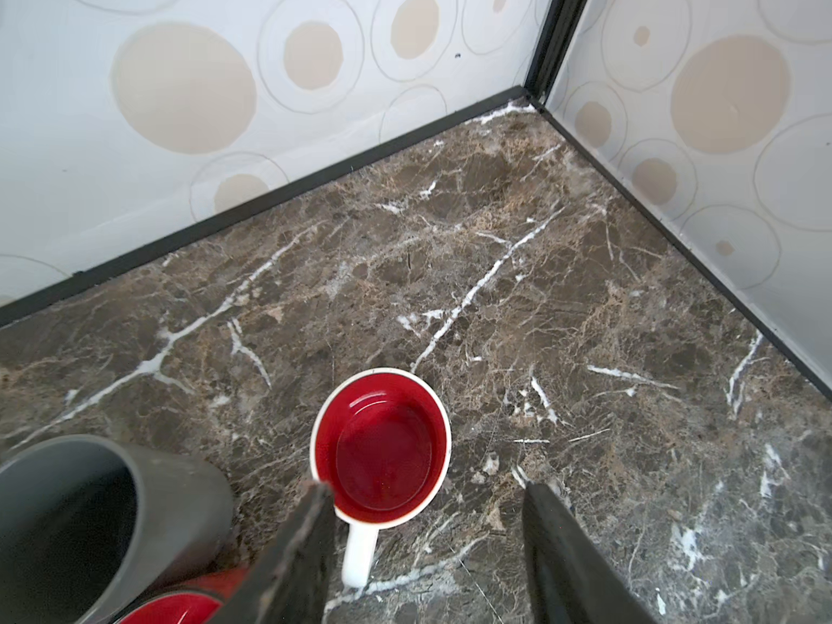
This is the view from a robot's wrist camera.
Q: Approaching the red mug located at 369,415 to sweep it apart from the grey mug located at 40,525: come at it from the left or right, in camera terms?
A: Left.
Q: If the red mug located at 369,415 were spun around to face directly away from the grey mug located at 40,525, which side of the picture would it be facing, right or left?
A: Right.
